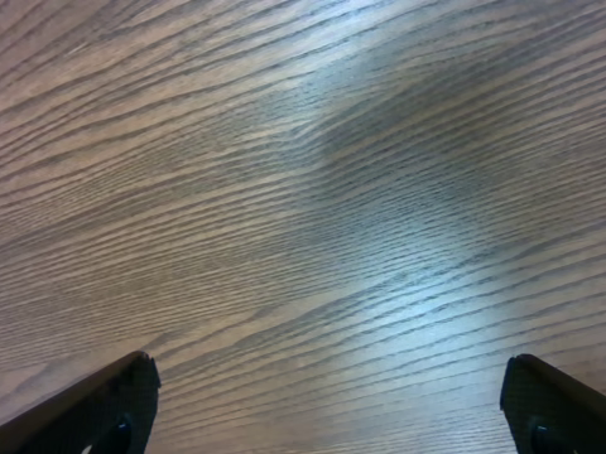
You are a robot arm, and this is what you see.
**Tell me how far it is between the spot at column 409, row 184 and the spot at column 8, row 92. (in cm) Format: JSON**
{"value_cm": 21.3}

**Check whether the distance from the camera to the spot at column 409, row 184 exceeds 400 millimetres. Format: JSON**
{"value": false}

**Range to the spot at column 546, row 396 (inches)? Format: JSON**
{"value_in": 2.9}

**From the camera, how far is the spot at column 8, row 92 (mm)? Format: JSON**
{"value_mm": 223}

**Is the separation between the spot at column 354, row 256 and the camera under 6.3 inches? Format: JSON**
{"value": false}

